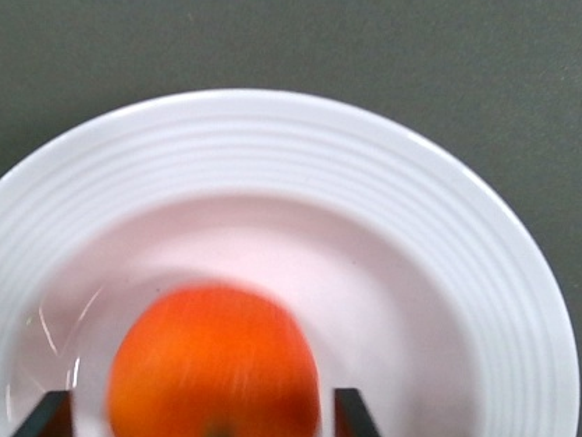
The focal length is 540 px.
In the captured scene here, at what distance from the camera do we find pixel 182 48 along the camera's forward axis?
0.18m

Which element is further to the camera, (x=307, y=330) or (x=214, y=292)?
(x=307, y=330)

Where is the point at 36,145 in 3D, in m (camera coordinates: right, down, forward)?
(-0.089, -0.026, 0.182)

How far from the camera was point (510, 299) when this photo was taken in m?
0.18

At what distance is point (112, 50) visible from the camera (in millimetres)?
178

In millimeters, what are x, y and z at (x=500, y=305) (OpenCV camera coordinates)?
(67, 28, 181)

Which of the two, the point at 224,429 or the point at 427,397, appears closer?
the point at 224,429

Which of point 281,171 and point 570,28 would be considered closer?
point 281,171

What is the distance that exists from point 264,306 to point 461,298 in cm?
6.5

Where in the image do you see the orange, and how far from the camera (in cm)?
[214,395], 14.3 cm

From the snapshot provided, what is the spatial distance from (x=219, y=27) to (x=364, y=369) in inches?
5.14

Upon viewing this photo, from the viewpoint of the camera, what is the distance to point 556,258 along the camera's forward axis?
0.673 ft

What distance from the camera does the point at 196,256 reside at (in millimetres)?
183

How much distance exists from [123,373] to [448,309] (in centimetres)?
10.6

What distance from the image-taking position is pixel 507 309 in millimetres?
181

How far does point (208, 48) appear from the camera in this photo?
0.591 feet

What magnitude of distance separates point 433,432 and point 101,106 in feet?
0.54

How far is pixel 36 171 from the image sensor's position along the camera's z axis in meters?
0.15
